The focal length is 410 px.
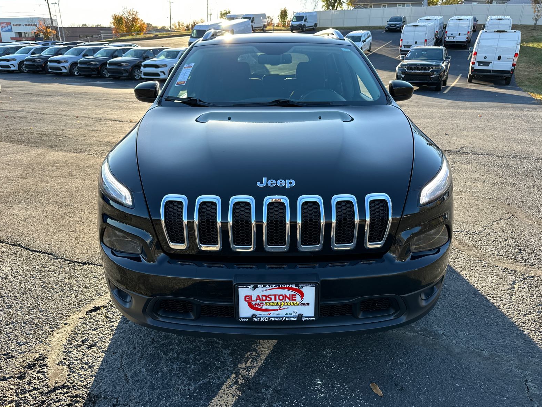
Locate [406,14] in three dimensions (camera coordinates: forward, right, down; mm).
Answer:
(51646, 17186, -24031)

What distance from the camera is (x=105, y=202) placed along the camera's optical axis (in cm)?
218

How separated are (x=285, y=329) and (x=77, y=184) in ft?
14.6

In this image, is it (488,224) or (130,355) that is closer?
(130,355)

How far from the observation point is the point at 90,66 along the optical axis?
2162 cm

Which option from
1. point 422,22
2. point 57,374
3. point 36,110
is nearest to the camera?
point 57,374

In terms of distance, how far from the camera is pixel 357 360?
7.84 ft

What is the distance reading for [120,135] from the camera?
8.22 meters

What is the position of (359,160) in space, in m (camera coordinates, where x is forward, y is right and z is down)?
(2.19, 0.48, -0.23)

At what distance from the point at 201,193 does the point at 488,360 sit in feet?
6.42

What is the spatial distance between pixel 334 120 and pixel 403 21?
48256 millimetres

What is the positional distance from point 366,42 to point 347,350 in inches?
1319

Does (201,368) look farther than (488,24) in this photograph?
No

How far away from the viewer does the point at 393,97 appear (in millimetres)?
3736

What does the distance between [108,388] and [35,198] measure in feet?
11.8

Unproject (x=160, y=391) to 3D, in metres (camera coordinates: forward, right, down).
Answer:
(2.17, -0.59, 1.01)

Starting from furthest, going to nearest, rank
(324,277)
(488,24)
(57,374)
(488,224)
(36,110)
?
(488,24)
(36,110)
(488,224)
(57,374)
(324,277)

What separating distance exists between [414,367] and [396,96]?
2.46 m

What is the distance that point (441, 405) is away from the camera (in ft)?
6.86

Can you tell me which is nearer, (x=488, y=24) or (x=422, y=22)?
(x=488, y=24)

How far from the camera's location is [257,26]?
49.3 m

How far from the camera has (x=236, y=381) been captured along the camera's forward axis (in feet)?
7.36

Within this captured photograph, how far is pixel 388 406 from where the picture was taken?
6.83 ft
